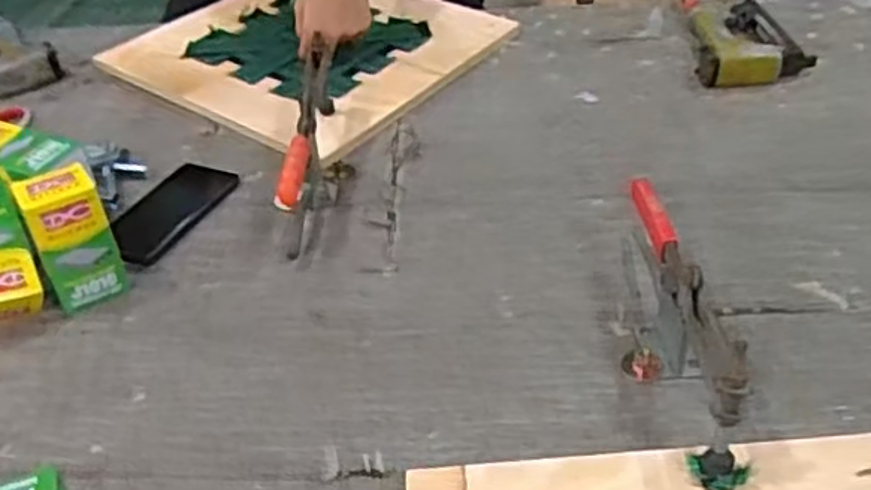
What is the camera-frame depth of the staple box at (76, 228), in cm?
81.5
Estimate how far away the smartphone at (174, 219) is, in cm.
94.3
